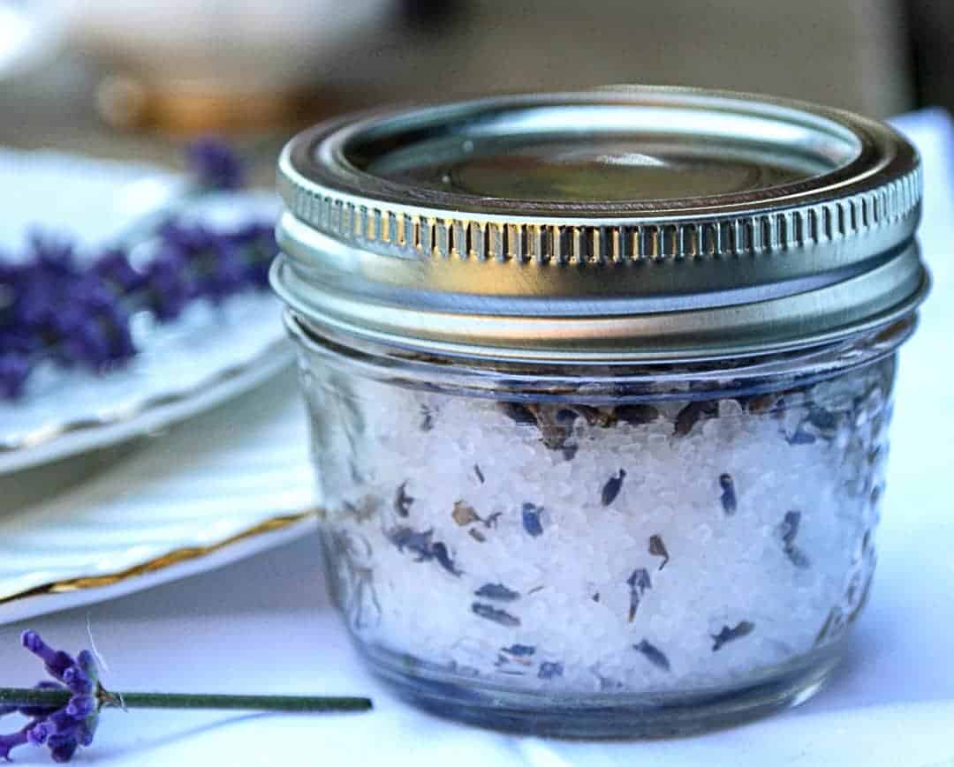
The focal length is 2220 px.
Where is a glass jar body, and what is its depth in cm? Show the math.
Location: (599, 531)
Opposite edges: (322, 527), (871, 531)
Span in the image = sqrt((871 - 322)^2 + (531 - 527)^2) = 549 px
Actual span ≈ 6.1 cm
Depth = focal length * actual span / span in the image = 2220 * 6.1 / 549 = 24.7 cm
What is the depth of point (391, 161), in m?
0.28
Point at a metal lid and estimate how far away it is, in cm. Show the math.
Location: (602, 225)
Opposite edges: (283, 229), (917, 220)
Span in the image = sqrt((917 - 283)^2 + (229 - 220)^2) = 634 px
Actual span ≈ 7.0 cm
Depth = focal length * actual span / span in the image = 2220 * 7.0 / 634 = 24.5 cm
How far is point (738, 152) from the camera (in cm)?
28.5
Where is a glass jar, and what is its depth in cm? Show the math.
Location: (602, 397)
Opposite edges: (587, 735), (611, 93)
Span in the image = sqrt((611 - 587)^2 + (735 - 93)^2) = 642 px
Actual span ≈ 7.2 cm
Depth = focal length * actual span / span in the image = 2220 * 7.2 / 642 = 24.9 cm
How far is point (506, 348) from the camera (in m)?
0.24
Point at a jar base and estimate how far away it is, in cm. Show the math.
Location: (603, 704)
Opposite edges: (370, 666), (806, 700)
Span in the image = sqrt((806 - 370)^2 + (700 - 666)^2) = 437 px
Actual span ≈ 5.0 cm
Depth = focal length * actual span / span in the image = 2220 * 5.0 / 437 = 25.4 cm
